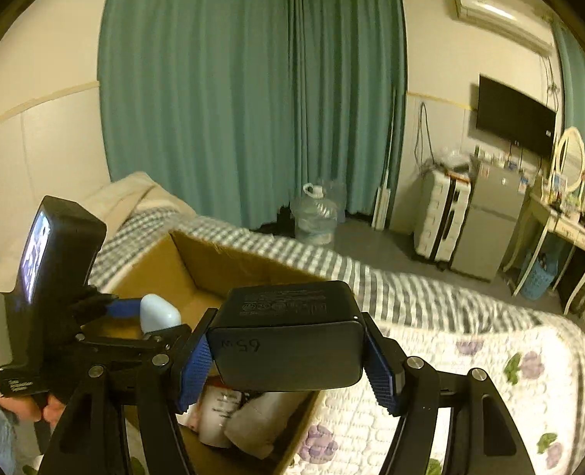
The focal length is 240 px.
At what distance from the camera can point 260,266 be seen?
9.02 inches

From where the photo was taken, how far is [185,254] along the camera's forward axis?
0.883 ft

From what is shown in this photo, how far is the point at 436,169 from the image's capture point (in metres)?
1.349

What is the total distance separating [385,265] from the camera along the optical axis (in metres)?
1.554

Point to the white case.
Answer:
(157, 312)

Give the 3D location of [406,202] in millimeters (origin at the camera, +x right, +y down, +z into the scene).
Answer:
(933, -293, 1782)

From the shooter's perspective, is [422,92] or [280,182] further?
[280,182]

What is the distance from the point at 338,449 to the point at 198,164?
4.282 feet

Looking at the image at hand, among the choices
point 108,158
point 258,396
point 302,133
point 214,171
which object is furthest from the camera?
point 302,133

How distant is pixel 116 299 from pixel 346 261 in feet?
1.089

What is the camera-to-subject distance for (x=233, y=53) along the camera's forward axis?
1081 mm

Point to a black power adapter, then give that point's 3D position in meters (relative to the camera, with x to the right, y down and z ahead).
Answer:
(289, 335), at (-0.001, 0.038, 0.087)

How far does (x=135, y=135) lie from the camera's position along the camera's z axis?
2.622 feet

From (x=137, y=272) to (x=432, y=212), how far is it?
5.045ft

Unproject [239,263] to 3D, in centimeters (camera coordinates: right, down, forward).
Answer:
(-5.5, 2.7, 24.0)

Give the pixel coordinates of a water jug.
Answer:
[314,215]

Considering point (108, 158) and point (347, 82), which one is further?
point (347, 82)

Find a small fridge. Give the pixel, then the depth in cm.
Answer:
(486, 223), 115.7 cm

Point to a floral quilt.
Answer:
(488, 361)

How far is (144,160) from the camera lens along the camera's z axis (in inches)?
35.34

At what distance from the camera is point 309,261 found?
1.249ft

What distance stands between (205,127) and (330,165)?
1198 mm

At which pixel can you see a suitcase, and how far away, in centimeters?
[440,219], 130.9 centimeters
